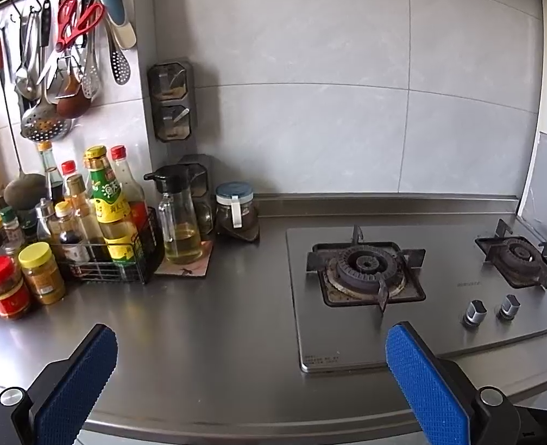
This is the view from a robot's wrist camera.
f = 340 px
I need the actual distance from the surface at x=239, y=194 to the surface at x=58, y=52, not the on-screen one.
0.488m
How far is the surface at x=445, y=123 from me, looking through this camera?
0.771m
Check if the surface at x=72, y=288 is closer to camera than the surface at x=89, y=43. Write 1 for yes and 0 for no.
0
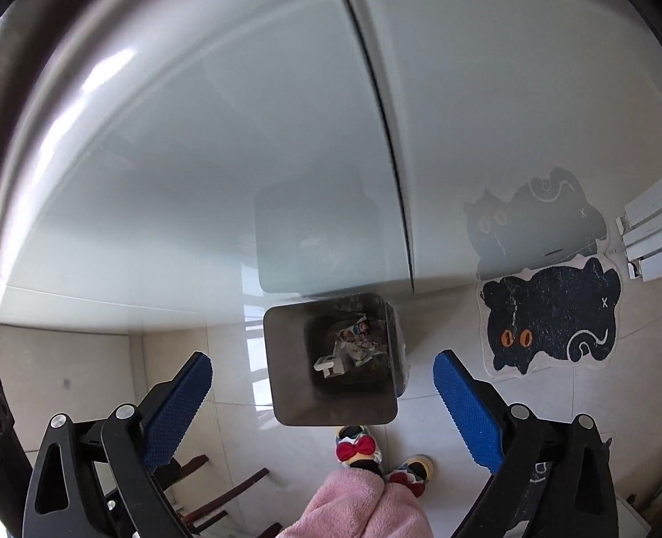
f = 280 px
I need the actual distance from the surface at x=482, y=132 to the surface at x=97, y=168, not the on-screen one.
0.148m
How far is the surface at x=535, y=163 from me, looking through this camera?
0.110m
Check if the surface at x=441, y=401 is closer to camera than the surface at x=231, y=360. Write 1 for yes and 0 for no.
1
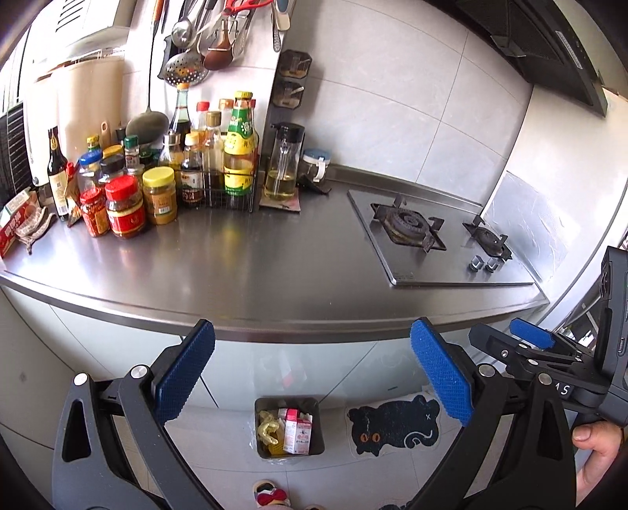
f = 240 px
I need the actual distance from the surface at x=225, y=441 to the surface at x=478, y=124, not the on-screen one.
1.655m
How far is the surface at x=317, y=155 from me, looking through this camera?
0.663m
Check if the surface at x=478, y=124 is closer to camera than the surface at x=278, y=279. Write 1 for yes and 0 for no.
0
